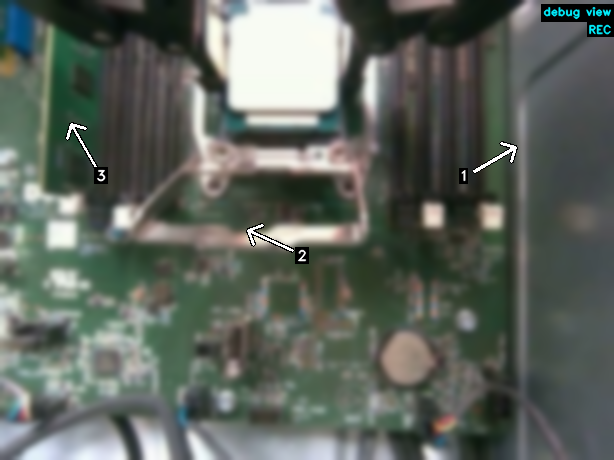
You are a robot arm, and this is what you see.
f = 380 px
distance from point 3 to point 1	173 millimeters
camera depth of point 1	150 millimeters
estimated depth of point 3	143 millimeters
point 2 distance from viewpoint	161 millimeters
